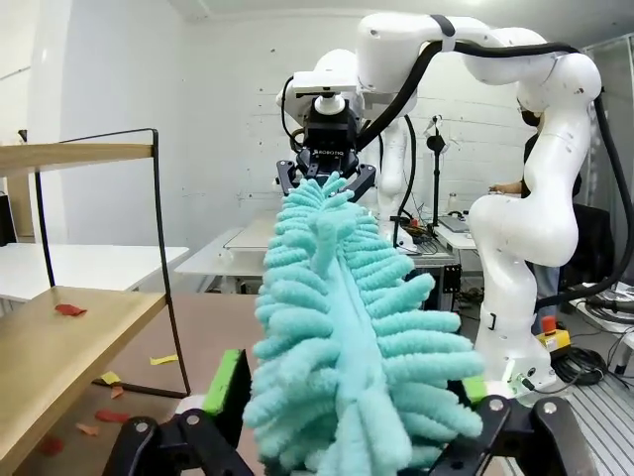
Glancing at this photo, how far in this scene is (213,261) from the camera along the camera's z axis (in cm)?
195.9

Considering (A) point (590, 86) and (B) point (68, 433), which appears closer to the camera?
(B) point (68, 433)

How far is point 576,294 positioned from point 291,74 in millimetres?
3069

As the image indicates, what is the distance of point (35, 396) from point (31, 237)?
6.739 feet

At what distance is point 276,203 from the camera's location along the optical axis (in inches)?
131.55

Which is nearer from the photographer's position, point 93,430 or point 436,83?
point 93,430

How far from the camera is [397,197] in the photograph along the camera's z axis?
1.760m

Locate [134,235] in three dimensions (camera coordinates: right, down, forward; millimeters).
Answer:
(-1330, -58, 2376)

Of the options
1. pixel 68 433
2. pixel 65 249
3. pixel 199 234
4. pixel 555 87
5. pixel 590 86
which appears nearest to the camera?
pixel 68 433

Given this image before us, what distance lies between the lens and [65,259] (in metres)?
1.124

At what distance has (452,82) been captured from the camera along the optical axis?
297.5 centimetres

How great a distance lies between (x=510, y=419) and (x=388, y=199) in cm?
170.6

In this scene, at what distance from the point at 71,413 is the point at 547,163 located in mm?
870

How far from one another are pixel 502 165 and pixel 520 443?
362.2cm

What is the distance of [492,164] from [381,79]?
10.332 feet

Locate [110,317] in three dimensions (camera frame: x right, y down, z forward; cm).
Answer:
(-22.1, 7.9, 33.4)

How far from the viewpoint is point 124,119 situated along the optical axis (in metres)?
2.044

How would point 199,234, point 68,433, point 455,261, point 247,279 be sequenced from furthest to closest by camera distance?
point 199,234, point 247,279, point 455,261, point 68,433

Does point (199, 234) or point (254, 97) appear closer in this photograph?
point (254, 97)

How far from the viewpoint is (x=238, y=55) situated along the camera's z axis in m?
2.972

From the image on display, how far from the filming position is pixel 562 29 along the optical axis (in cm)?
249.6

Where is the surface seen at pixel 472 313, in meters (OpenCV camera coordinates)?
(1.124, 0.512, 2.419)

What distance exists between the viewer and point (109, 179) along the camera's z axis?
1.982m
